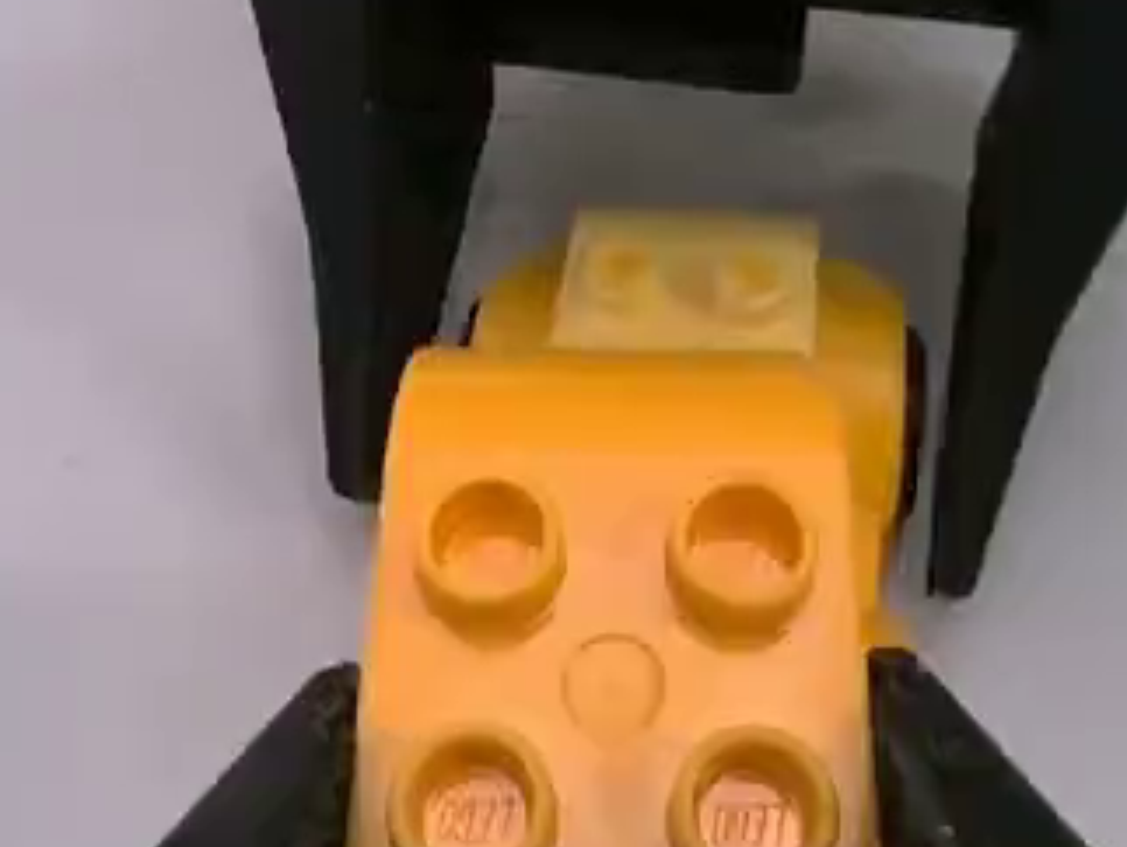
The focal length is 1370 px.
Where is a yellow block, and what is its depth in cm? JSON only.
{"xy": [617, 792], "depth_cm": 8.1}
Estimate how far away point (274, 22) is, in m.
0.169
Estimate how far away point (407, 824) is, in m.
0.078
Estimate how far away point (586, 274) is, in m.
0.170
